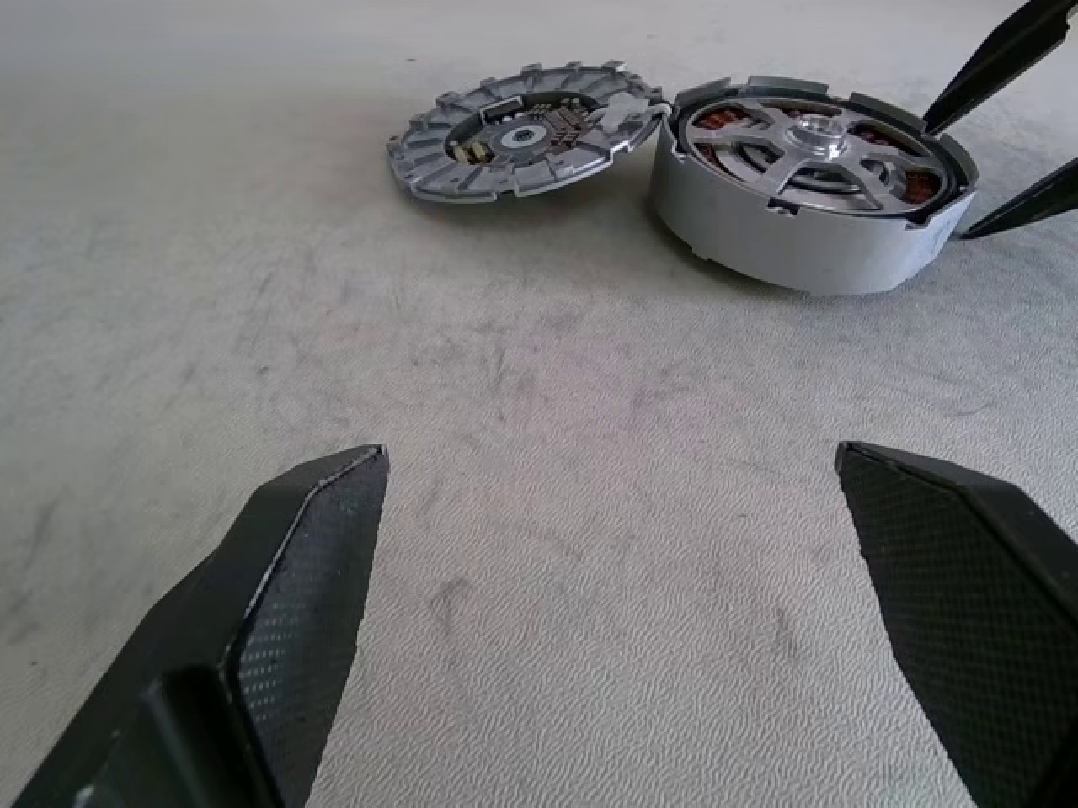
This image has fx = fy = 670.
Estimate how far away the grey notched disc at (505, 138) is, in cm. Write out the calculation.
Real size ≈ 9.1 cm
Endpoints: (395, 175), (659, 87)
Size in pixels = √((659 - 395)² + (175 - 87)²) = 278 px
Depth = focal length × real size / size in pixels = 670 × 9.1 / 278 = 21.9 cm
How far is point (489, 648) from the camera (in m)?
0.11
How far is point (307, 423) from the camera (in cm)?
14.6
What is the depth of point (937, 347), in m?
0.18
